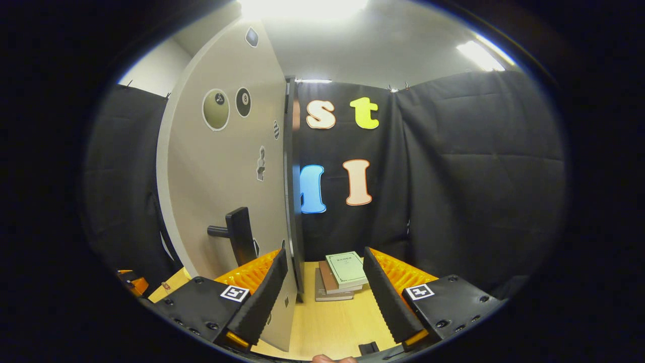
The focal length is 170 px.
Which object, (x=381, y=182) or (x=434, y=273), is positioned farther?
(x=381, y=182)

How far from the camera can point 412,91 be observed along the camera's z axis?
793 millimetres

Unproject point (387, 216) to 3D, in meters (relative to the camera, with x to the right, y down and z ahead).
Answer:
(0.396, 0.214, 0.912)

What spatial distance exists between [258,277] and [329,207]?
809 mm

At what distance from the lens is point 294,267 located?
428 millimetres

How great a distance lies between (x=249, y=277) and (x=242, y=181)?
0.152 m

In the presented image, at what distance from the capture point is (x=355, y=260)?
2.141 feet

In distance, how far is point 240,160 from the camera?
196mm

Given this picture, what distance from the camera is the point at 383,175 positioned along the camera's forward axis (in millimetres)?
940

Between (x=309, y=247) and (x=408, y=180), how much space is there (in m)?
0.756

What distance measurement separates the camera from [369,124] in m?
0.942

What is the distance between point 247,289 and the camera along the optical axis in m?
0.073

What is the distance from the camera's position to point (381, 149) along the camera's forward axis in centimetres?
94.4

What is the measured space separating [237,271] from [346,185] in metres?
0.846

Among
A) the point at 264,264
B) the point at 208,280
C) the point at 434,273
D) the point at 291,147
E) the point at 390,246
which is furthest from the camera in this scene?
the point at 390,246

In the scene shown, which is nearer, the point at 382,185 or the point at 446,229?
the point at 446,229

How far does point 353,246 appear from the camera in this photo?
2.997ft

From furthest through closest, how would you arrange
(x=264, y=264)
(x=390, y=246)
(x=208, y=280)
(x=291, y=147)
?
(x=390, y=246), (x=291, y=147), (x=264, y=264), (x=208, y=280)

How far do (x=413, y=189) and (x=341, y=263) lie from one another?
0.615 m

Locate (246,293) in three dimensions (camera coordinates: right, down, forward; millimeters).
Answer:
(-43, 69, 62)

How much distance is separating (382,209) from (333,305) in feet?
2.202

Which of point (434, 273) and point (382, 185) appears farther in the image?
point (382, 185)

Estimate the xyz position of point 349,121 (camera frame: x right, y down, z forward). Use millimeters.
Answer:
(167, -451, 921)
